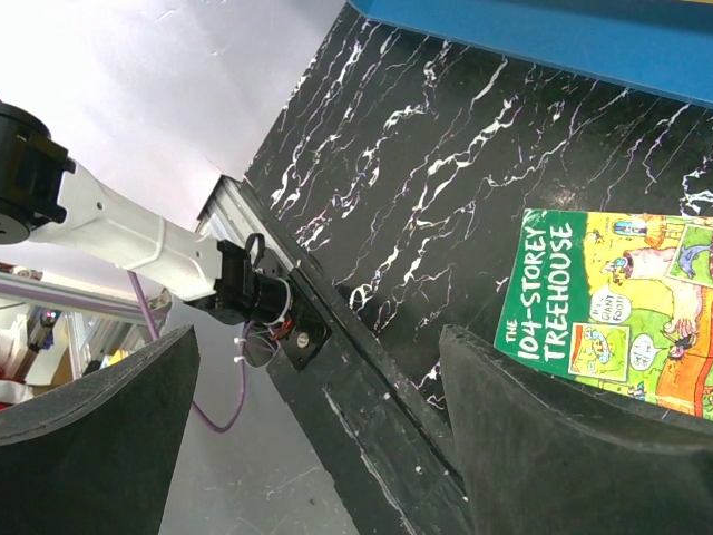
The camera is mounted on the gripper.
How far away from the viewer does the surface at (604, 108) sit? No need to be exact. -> 43 centimeters
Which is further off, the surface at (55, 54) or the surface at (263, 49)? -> the surface at (263, 49)
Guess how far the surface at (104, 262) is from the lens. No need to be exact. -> 81 centimeters
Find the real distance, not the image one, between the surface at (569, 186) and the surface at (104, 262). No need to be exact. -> 74 centimeters
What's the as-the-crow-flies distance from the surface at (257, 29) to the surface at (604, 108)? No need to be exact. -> 53 centimeters
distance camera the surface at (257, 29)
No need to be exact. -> 74 centimeters
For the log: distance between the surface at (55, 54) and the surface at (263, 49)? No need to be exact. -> 30 centimeters
